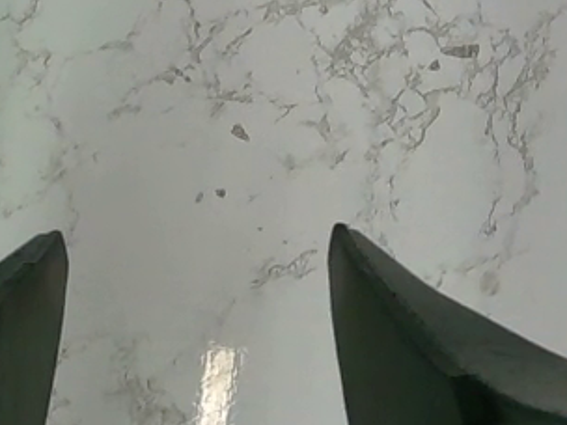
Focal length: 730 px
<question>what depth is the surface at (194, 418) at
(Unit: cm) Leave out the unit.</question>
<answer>35.7</answer>
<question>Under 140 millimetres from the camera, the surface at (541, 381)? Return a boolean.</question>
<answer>True</answer>
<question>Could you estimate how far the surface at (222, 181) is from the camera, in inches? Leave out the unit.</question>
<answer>14.7</answer>
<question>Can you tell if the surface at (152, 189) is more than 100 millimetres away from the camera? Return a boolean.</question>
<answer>True</answer>
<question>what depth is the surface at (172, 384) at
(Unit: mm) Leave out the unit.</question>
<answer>354</answer>
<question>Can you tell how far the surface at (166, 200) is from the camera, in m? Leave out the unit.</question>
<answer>0.361</answer>
